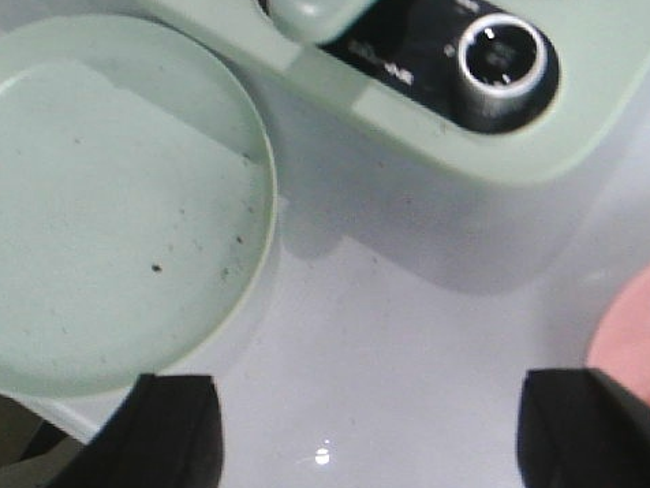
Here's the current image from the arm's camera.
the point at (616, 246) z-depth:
31.0 centimeters
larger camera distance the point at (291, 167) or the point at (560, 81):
The point at (291, 167)
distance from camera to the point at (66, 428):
32.7 centimeters
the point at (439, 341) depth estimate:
31.3 centimeters
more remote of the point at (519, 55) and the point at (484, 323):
The point at (484, 323)
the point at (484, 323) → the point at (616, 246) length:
7.2 centimeters
